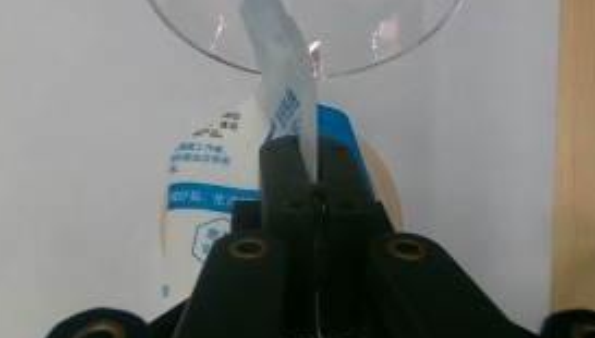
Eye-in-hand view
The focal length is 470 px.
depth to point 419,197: 254 millimeters.
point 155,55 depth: 259 millimeters.
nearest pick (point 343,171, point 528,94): Point 343,171.
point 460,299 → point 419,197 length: 191 millimeters.
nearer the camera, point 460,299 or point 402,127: Point 460,299.
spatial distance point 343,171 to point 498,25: 221 millimeters.
